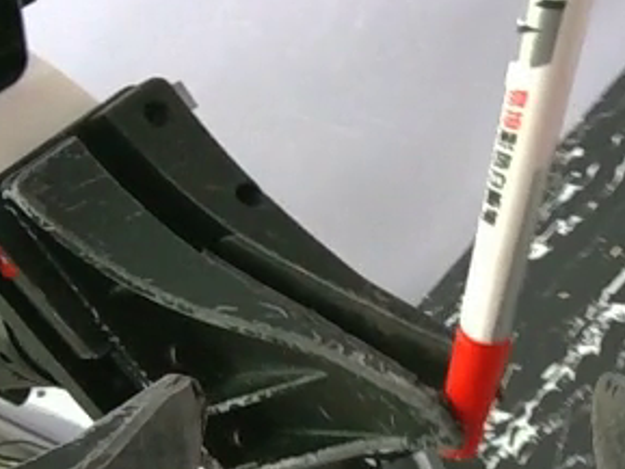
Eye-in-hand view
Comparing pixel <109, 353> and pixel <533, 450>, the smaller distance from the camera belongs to pixel <109, 353>.
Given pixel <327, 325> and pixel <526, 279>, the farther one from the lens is pixel <526, 279>.
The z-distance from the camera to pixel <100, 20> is thirty inches.
